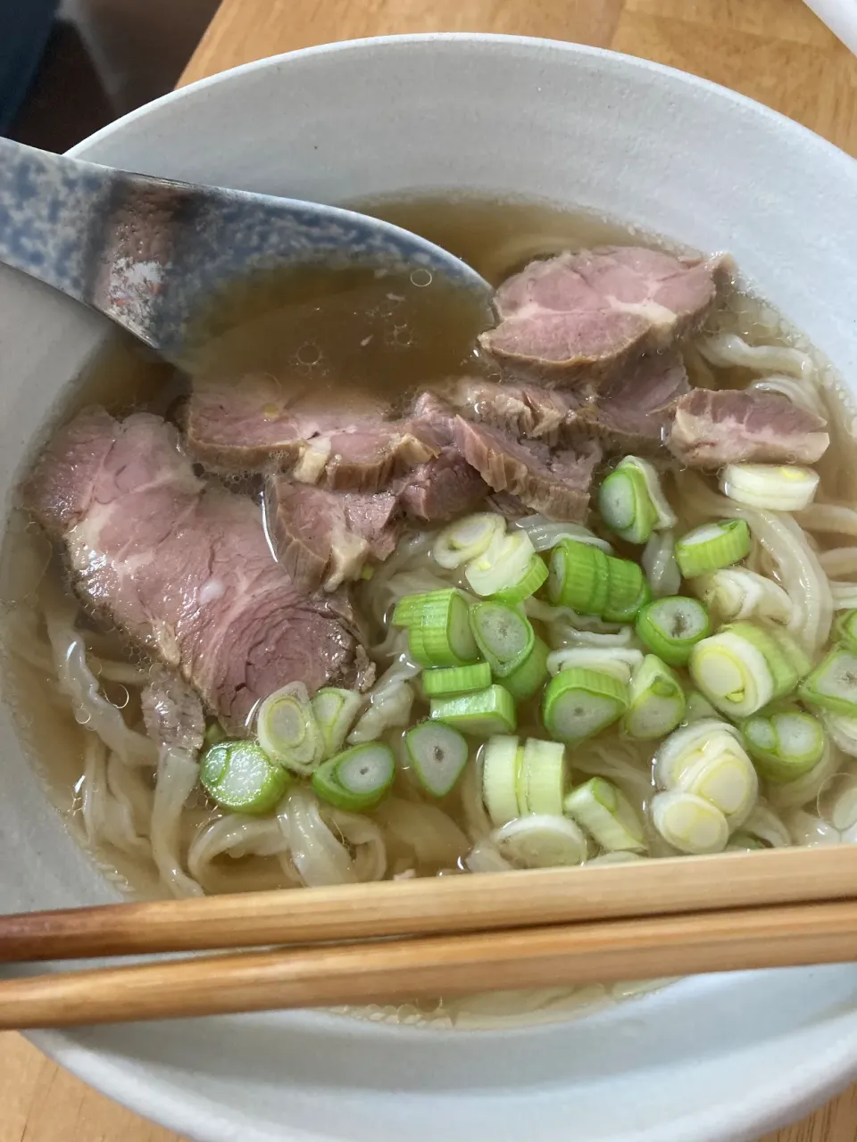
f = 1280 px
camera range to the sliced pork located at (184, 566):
9.5 inches
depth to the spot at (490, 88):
9.8 inches
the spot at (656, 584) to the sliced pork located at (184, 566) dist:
3.5 inches
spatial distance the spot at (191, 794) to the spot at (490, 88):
5.8 inches
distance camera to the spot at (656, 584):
9.4 inches
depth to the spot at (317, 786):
8.8 inches
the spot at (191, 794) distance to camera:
9.0 inches
